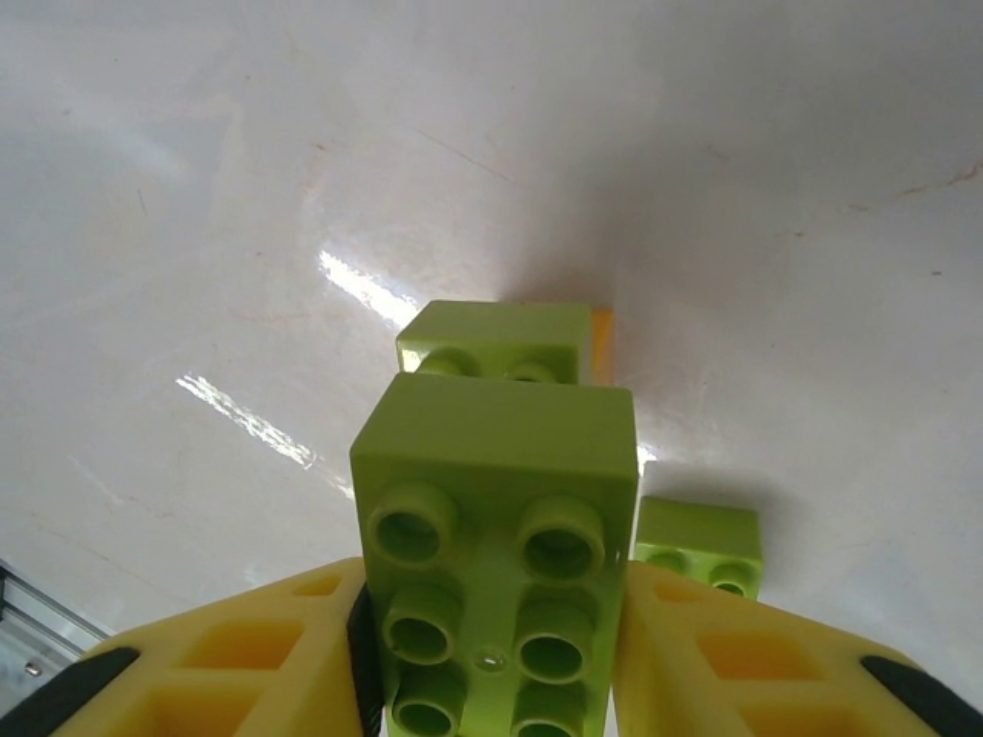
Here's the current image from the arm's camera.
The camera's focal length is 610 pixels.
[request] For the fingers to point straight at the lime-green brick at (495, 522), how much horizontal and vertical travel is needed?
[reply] left by 0.000 m, up by 0.025 m
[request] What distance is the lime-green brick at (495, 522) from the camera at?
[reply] 0.069 m
